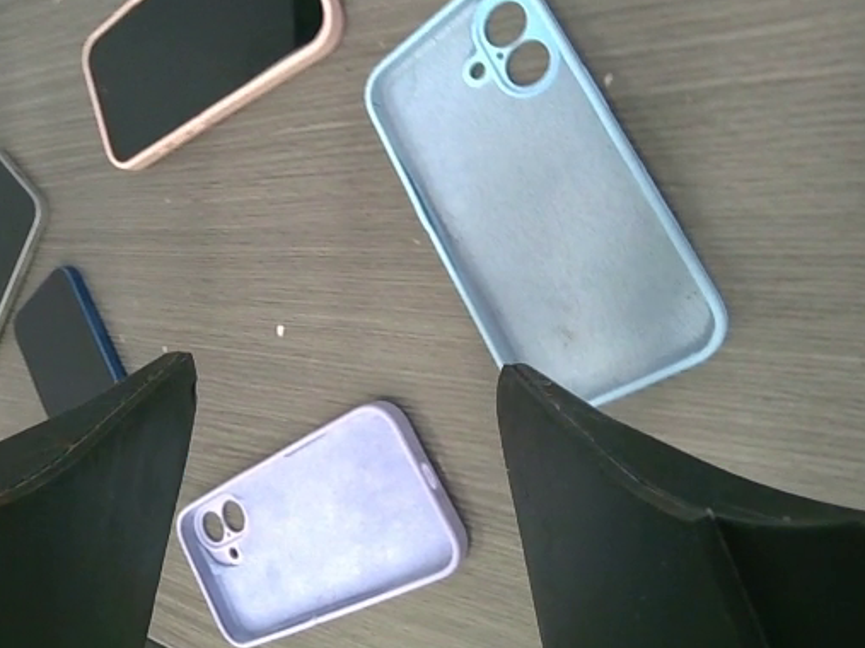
[request] Which is nearer the gripper, the phone near (244,9) or the light blue case near (582,282)?
[reply] light blue case
